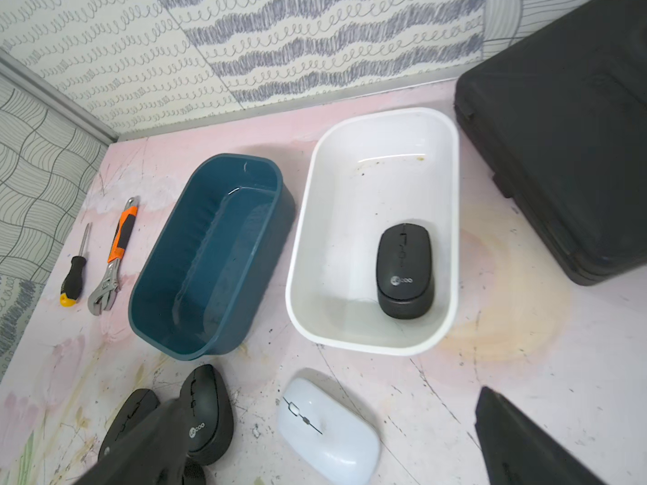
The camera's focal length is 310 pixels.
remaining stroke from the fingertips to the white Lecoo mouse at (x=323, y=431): 119 millimetres.
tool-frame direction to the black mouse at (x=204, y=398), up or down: Down.
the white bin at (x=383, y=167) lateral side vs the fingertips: Right.
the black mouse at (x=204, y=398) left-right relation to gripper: Left.
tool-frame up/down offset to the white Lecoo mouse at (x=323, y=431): 192 millimetres down.
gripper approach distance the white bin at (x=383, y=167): 331 millimetres.
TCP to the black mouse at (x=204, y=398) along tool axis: 168 millimetres.
